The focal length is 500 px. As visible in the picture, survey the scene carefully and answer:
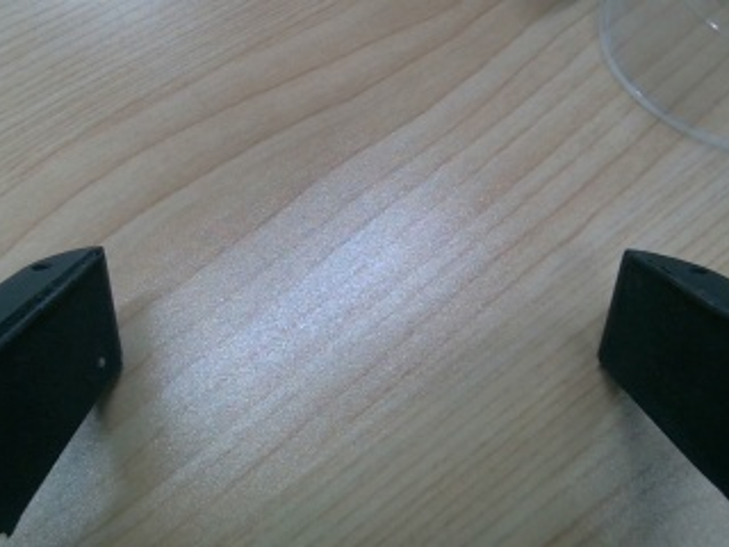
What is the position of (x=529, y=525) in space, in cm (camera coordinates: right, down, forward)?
(2.9, 4.5, 9.1)

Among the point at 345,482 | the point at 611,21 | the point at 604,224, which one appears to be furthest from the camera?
the point at 611,21

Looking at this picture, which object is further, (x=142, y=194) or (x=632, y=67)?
(x=632, y=67)

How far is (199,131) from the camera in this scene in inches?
4.58

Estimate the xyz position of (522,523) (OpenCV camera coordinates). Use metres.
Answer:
(0.028, 0.045, 0.091)

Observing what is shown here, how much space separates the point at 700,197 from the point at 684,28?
0.053 m

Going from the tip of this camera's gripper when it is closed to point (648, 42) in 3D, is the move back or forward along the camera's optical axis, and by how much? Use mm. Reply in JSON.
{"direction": "forward", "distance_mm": 23}

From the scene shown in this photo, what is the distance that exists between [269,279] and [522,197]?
2.36 inches

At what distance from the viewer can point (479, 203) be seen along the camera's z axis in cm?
11.3

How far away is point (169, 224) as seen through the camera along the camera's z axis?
0.352ft

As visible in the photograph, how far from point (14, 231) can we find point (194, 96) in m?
0.052

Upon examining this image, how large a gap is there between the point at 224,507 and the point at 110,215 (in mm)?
67

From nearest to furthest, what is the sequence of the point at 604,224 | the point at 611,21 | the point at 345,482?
the point at 345,482, the point at 604,224, the point at 611,21

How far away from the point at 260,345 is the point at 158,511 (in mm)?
35

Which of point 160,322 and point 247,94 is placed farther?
point 247,94

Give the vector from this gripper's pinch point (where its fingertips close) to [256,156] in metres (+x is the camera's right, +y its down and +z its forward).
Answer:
(-0.027, -0.030, 0.003)

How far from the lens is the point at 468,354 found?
0.328 feet

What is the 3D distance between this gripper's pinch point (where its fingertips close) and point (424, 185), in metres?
0.025

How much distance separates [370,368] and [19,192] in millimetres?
88

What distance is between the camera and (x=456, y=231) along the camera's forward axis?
11.0cm

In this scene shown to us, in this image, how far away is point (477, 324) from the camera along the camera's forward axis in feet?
0.336

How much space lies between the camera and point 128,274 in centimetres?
10.3

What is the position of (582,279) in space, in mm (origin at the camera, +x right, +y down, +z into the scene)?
(46, 1, 108)

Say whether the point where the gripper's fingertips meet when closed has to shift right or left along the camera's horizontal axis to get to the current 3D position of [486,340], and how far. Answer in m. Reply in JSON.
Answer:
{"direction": "right", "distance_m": 0.023}

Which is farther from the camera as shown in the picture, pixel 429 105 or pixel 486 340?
pixel 429 105

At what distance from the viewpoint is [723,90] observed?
13.0 cm

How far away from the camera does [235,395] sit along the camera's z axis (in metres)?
0.094
